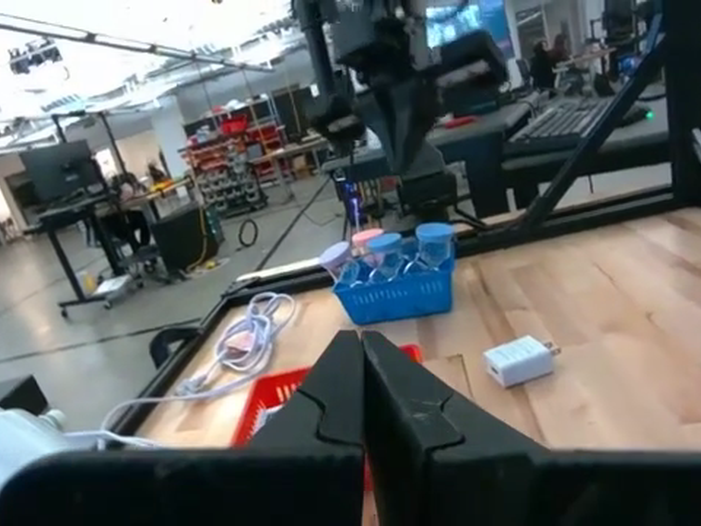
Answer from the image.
The extra depth of pixel (41, 110) over pixel (409, 127) is 4.278 meters.
Of pixel (152, 53) and pixel (542, 417), the more distant from the viewpoint is pixel (152, 53).
A straight line from pixel (330, 120) to pixel (41, 110) would be 5.486 meters long.
